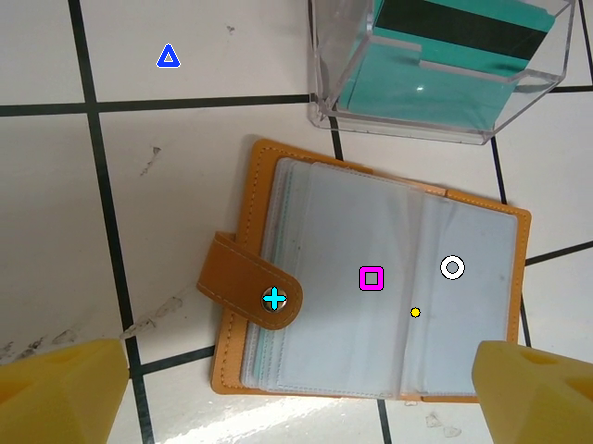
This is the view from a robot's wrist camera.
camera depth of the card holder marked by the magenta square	0.160 m
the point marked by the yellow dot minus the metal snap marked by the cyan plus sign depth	0.034 m
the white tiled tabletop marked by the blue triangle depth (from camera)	0.146 m
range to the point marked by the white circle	0.180 m
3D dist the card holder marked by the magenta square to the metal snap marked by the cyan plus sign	0.049 m
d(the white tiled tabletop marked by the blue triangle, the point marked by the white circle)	0.160 m
